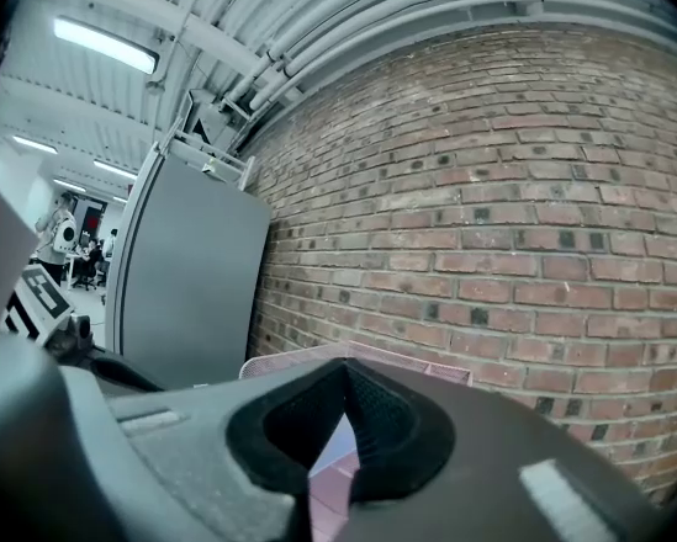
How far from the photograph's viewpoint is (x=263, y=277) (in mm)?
877

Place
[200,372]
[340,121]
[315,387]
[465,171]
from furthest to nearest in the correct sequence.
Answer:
[340,121]
[200,372]
[465,171]
[315,387]

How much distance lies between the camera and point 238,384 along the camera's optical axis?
68mm

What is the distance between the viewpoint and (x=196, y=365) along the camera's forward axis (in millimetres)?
589

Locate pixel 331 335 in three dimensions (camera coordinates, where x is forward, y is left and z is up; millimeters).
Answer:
(568, 24, -203)

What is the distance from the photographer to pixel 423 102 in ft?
1.63

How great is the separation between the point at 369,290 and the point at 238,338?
609mm

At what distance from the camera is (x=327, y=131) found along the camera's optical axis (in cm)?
80.8

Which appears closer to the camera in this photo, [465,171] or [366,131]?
[465,171]

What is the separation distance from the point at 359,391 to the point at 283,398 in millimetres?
42

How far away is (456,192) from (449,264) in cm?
19.0

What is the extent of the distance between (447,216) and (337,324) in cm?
43.4

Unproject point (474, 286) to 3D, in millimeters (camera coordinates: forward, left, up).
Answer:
(354, -297, -35)

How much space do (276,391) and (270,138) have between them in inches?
69.32

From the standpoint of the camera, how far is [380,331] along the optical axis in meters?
0.47

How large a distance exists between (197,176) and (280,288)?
544mm

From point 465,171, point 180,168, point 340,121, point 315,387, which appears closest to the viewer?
point 315,387

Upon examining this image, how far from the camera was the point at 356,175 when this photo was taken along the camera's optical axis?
0.63 meters

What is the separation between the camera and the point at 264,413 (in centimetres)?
5.2

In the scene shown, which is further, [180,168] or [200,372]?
[200,372]

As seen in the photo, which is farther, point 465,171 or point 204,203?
point 204,203

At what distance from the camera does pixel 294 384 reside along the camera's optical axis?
7.5 cm

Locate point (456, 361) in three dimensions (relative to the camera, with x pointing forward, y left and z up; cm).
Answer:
(34.6, -25.9, -20.1)
